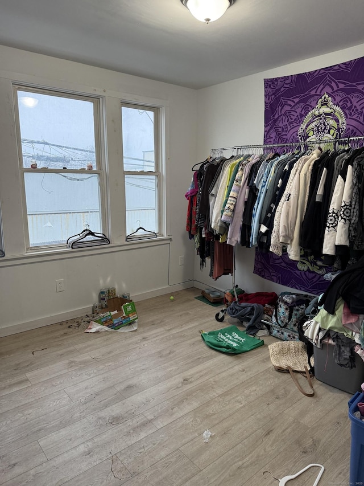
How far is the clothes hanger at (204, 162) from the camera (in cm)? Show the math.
Edges: (191, 170), (212, 157)
True span ≈ 27.0 cm
Span in the image = sqrt((212 - 191)^2 + (170 - 157)^2) = 25 px
Focal length ≈ 330 px
Distance from the camera = focal length * true span / span in the image = 330 * 27.0 / 25 = 356.4 cm
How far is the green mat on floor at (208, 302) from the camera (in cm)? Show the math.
Edges: (194, 298), (223, 303)
True span ≈ 34.9 cm
Span in the image = sqrt((223 - 194)^2 + (303 - 298)^2) = 29 px
Distance from the camera = focal length * true span / span in the image = 330 * 34.9 / 29 = 397.1 cm
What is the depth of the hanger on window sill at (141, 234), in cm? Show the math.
Edges: (125, 237), (157, 234)
True span ≈ 38.3 cm
Span in the image = sqrt((157 - 125)^2 + (237 - 234)^2) = 32 px
Distance from the camera = focal length * true span / span in the image = 330 * 38.3 / 32 = 395.0 cm
